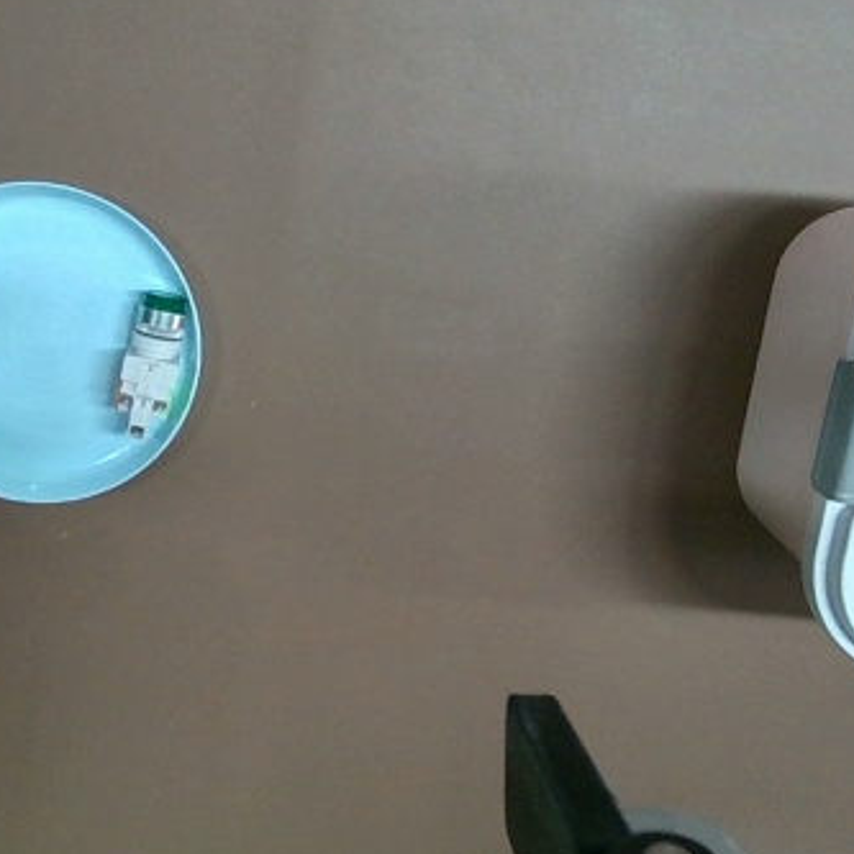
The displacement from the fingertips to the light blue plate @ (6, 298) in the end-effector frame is 0.147 m left, 0.054 m up and 0.410 m forward.
